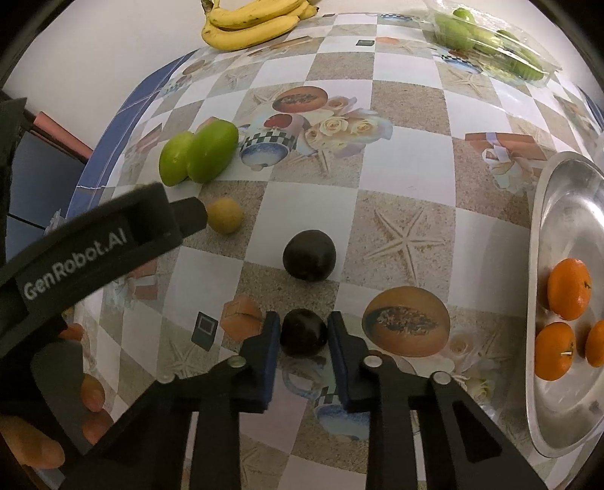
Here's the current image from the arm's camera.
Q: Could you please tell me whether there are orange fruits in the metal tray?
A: Yes, there are.
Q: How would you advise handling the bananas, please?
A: Lift them gently to avoid bruising.
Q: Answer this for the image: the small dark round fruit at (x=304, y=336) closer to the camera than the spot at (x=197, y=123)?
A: Yes
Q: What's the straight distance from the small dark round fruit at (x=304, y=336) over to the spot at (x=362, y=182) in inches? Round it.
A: Close to 4 in.
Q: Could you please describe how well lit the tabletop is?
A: The tabletop is brightly and fairly evenly lit, so its pattern is easy to see.
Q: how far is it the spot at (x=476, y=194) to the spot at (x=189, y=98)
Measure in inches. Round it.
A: ~14 in
